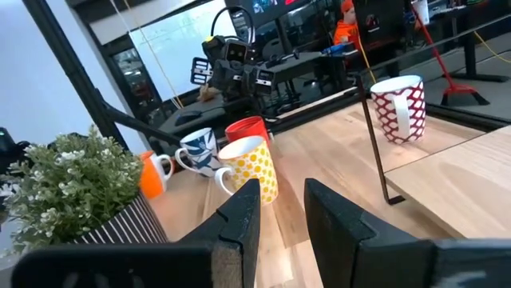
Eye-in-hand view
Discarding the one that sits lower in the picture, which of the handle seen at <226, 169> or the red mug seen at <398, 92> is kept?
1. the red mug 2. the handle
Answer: 1
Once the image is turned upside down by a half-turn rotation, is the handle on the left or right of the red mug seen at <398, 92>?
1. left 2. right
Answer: 2
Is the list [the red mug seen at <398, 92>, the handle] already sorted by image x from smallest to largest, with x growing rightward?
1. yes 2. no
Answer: 2
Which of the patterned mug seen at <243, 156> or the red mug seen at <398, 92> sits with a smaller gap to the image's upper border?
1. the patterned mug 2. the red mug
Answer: 2
